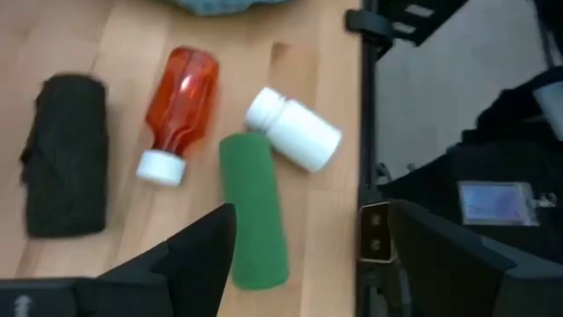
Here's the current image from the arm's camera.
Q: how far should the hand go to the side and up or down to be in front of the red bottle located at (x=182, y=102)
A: That's 0.079 meters left and 0.027 meters up.
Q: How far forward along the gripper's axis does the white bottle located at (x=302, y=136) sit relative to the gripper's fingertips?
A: Approx. 0.095 meters.
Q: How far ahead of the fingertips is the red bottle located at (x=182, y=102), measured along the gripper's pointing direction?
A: Approx. 0.097 meters.
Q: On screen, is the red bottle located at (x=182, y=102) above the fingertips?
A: Yes.
